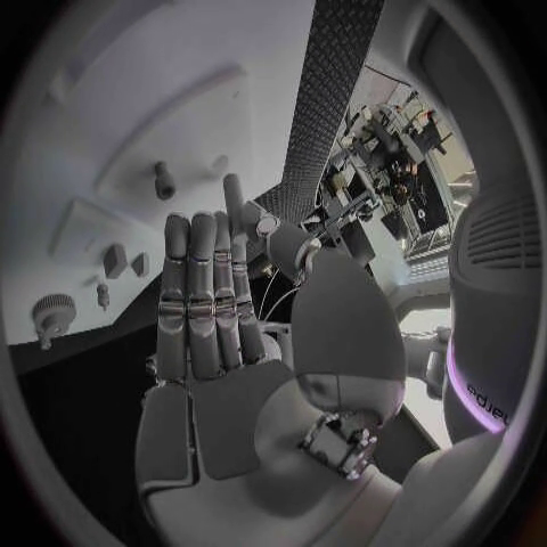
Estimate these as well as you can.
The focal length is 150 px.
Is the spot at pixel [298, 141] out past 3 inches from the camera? Yes.
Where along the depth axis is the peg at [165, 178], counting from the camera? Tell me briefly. Looks like 3.1 inches.
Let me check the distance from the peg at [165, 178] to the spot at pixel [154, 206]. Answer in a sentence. That's roughly 1.8 inches.
